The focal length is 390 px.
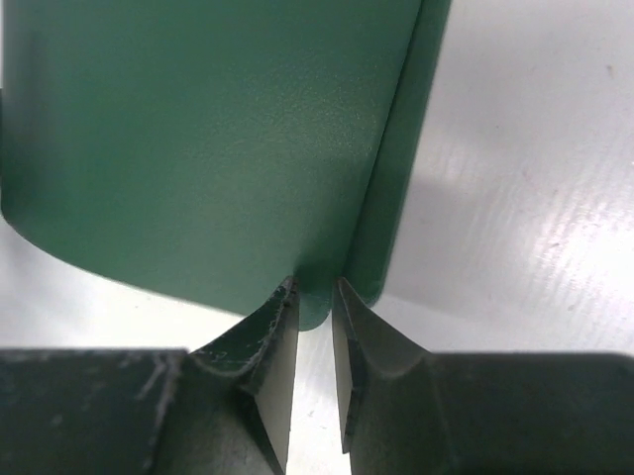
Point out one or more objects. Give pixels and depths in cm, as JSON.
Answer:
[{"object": "placemat", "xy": [217, 130], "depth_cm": 15.4}]

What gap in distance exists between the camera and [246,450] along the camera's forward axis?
2.39 inches

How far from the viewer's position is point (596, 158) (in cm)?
11.3

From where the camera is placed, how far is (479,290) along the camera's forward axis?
0.133 metres

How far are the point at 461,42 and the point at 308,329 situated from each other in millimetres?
119

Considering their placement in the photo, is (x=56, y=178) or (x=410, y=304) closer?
(x=410, y=304)

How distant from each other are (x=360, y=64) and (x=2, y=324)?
0.300 m

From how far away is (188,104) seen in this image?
155 mm

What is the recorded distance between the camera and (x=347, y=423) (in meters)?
0.084

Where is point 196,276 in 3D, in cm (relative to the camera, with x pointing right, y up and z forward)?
(-5.5, -1.6, 17.3)

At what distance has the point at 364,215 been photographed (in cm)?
14.3

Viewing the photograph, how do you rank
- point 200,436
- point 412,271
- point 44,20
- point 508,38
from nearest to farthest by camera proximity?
point 200,436, point 508,38, point 412,271, point 44,20

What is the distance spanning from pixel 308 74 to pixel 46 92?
0.127m

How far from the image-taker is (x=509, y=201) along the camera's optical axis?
0.125m

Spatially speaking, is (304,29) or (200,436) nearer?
(200,436)

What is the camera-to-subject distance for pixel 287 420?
109 mm

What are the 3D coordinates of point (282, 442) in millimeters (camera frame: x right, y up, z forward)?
(-9, -49, 92)

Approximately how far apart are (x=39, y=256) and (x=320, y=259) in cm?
19.5
